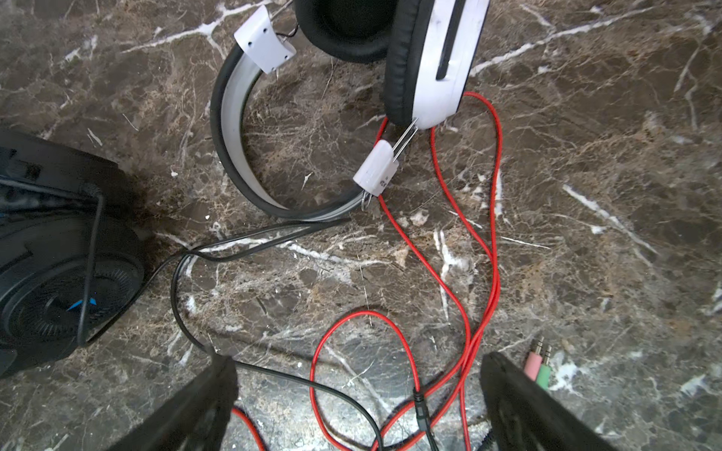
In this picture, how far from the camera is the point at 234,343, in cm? Maybe 22.8 cm.
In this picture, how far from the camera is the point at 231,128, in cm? Maybe 23.2 cm.
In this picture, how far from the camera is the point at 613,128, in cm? Maybe 21.6 cm.
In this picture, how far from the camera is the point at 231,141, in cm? Maybe 22.9 cm.
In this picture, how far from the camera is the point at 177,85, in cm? Maybe 26.5 cm.
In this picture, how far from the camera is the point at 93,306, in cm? Maybe 20.1 cm.
